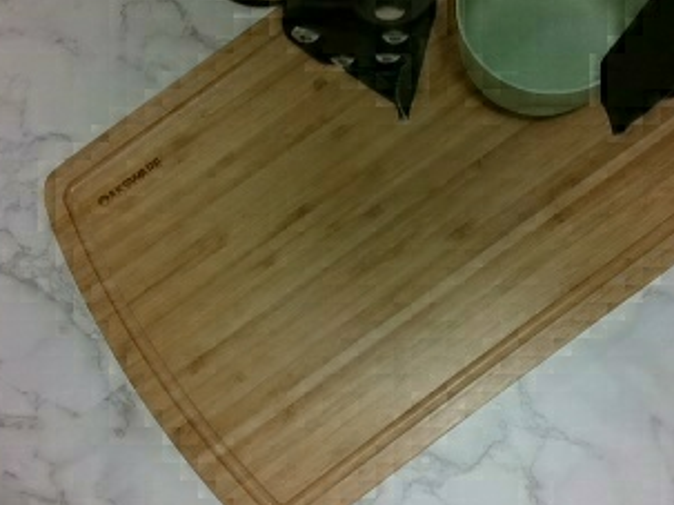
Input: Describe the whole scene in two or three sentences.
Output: A wooden cutting board with a groove around its border lies at an angle on a white, grey-veined marble-look surface. A pale green round container sits on it at the top of the view, between the dark jaws of a gripper. Most of the board is clear.
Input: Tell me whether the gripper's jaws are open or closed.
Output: The gripper's jaws are open, with a wide gap between them.
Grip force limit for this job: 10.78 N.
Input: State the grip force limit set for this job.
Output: The grip force limit is 10.78 N.
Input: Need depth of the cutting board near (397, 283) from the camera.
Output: Around 44.3 cm
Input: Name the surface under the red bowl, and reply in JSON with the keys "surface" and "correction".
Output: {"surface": "wooden cutting board", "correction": "The bowl is pale green, not red."}
